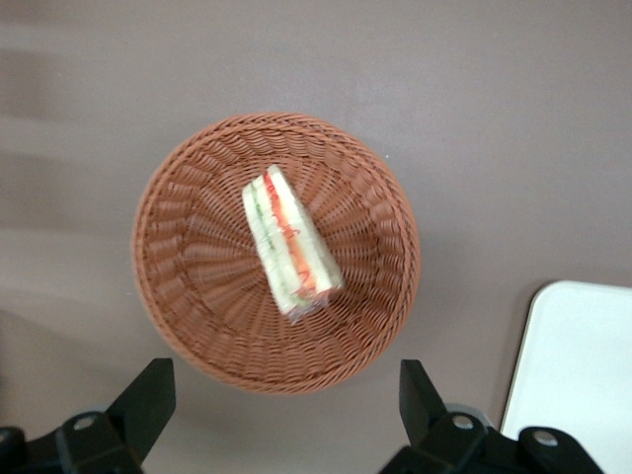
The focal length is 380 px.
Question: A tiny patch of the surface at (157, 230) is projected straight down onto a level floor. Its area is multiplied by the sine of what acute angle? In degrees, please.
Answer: 32

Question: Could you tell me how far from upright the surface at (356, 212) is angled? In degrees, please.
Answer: 77

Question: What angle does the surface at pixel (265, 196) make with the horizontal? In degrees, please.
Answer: 46

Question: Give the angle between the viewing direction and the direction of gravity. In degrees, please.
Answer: 11

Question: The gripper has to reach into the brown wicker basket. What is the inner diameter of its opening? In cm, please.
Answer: 27.3

